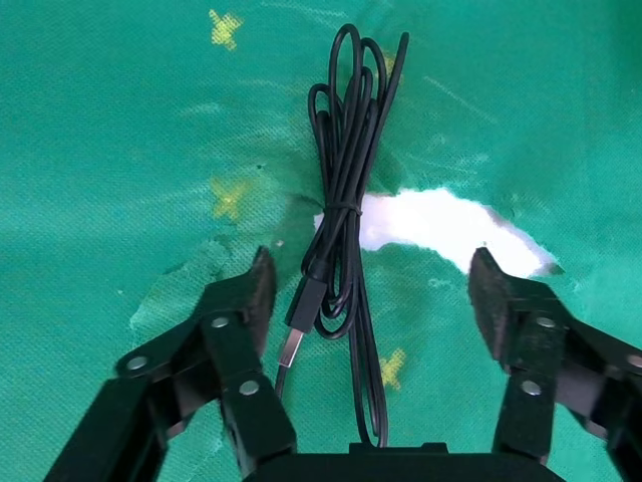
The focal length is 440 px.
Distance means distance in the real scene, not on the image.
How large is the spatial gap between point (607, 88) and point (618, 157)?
34 millimetres

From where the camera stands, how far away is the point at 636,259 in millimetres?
204

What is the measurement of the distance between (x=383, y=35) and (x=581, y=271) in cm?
14.1

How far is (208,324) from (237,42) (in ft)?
0.403

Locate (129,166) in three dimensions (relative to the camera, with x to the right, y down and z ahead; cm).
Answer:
(-7.3, -2.9, 17.1)

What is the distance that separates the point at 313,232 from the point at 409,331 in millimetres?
59

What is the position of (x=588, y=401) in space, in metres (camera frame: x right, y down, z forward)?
(0.066, 0.040, 0.104)

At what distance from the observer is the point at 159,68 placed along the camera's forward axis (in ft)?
0.576

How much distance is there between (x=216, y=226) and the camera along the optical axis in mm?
174

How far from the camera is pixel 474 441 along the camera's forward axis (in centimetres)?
18.5

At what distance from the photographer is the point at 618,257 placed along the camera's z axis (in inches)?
7.98

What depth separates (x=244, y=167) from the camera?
0.177 m

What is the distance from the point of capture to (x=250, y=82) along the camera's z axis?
0.591 ft

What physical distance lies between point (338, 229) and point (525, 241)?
9.1 centimetres

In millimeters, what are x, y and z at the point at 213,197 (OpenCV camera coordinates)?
(-42, -17, 173)

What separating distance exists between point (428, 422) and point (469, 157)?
4.63 inches

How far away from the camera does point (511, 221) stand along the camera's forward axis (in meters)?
0.195

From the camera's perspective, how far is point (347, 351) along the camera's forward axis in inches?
7.00
